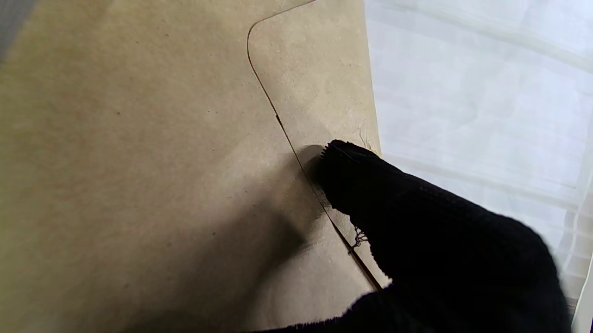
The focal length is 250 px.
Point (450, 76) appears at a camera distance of 54.8 centimetres.
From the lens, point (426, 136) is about 54.2 centimetres away.
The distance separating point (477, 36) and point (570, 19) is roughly 27.5 centimetres.
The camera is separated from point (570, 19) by 59.7 centimetres.
